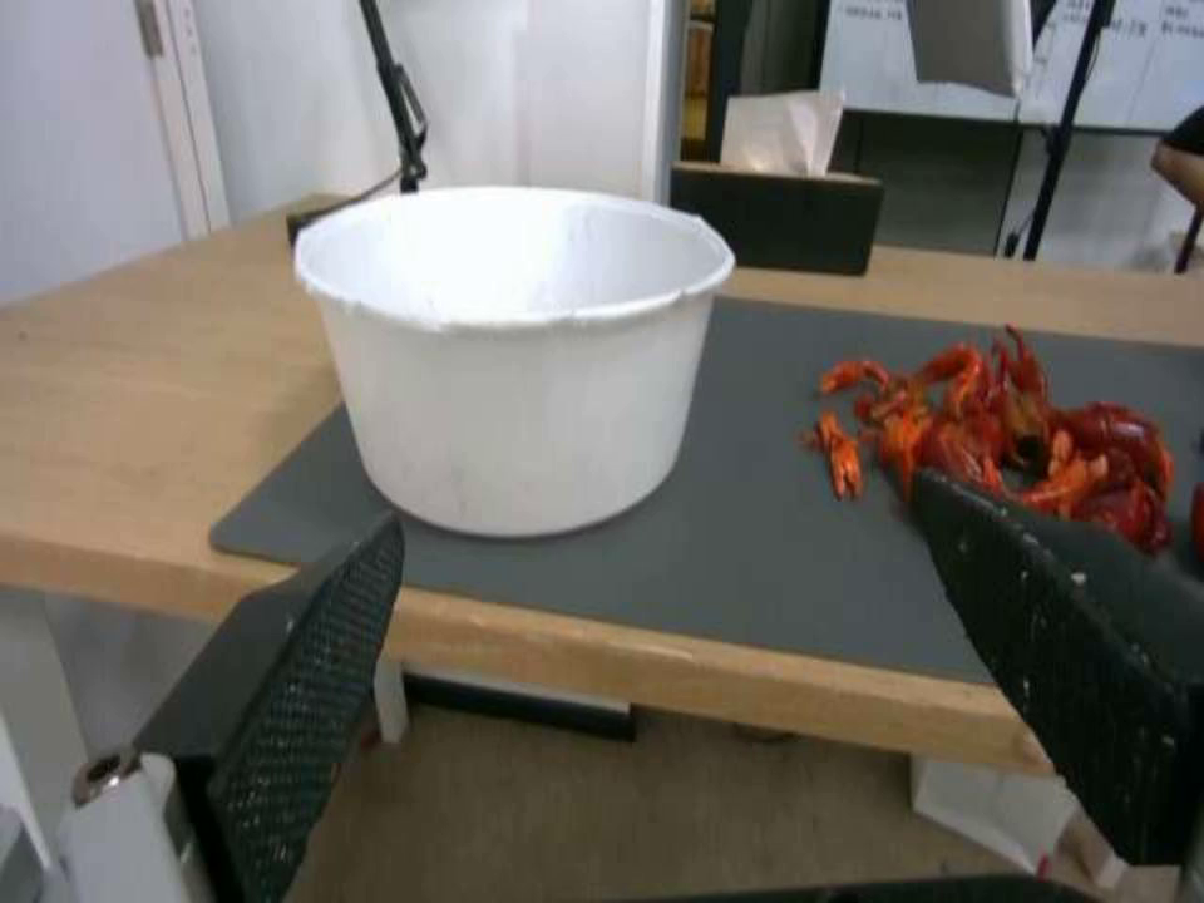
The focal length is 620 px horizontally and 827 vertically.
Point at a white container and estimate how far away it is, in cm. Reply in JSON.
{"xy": [521, 343], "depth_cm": 26.3}
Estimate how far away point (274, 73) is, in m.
0.890
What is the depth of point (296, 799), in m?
0.077
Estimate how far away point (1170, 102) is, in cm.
213.0
